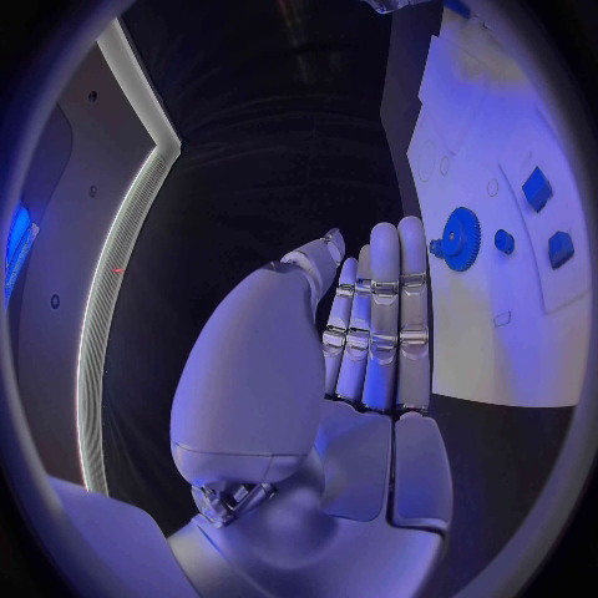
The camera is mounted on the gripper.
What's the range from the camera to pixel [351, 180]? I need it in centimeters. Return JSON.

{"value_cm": 71.4}

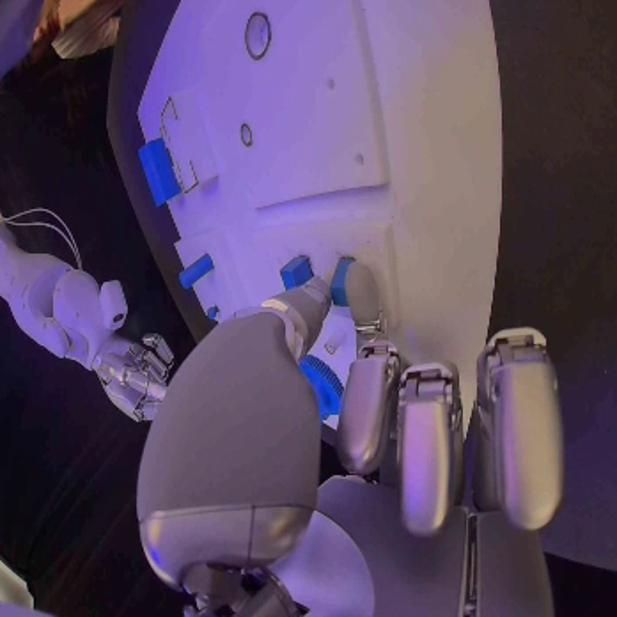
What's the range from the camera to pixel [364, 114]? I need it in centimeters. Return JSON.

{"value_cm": 9.2}

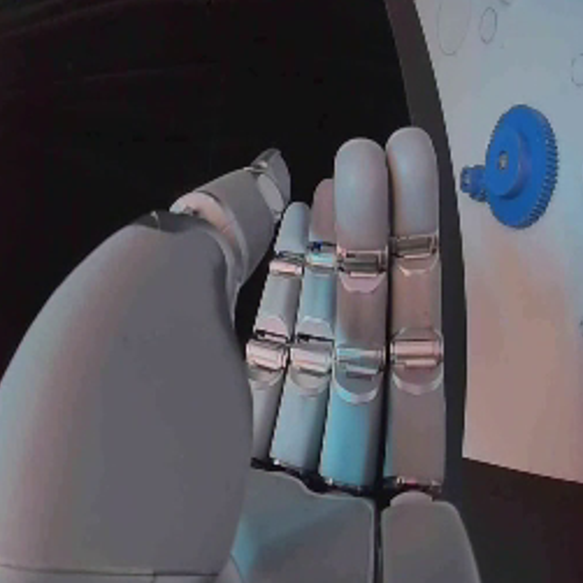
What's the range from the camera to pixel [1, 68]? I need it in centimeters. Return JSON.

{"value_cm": 68.6}

